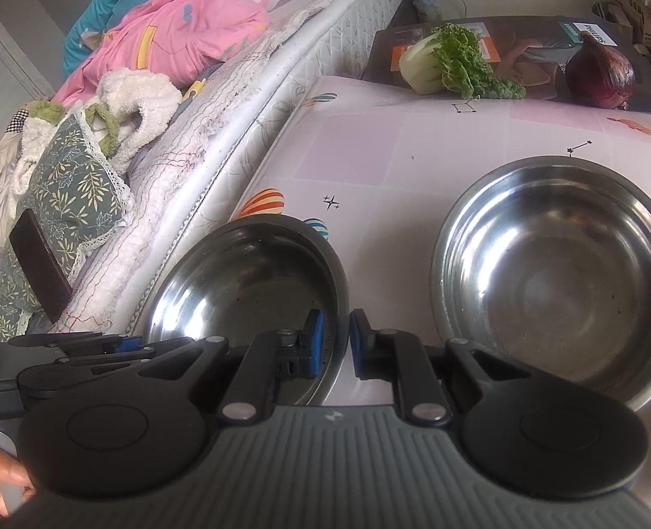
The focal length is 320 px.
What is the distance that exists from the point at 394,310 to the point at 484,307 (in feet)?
0.20

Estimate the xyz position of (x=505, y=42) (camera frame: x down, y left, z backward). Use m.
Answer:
(-0.374, -0.310, -0.390)

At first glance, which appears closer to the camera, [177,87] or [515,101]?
[515,101]

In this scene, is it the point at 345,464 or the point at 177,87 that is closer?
the point at 345,464

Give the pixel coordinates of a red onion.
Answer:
(599, 75)

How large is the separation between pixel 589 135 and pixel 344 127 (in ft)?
0.85

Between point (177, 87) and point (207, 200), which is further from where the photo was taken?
point (177, 87)

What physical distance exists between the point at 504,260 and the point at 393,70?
0.41 meters

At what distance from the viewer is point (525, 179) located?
0.18 meters

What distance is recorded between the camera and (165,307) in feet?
0.67

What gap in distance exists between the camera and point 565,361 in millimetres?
151

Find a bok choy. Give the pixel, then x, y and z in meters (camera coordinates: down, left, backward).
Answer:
[454, 64], at (-0.231, -0.151, -0.303)

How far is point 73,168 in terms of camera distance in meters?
0.34

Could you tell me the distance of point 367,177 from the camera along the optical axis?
0.28m

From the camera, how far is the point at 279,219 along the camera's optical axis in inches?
7.80

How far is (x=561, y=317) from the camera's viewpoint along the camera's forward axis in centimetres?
16.4

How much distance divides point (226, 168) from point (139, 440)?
45.3 cm

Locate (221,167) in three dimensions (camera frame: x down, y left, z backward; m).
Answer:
(-0.139, 0.152, -0.439)

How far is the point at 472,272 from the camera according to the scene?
0.18 meters
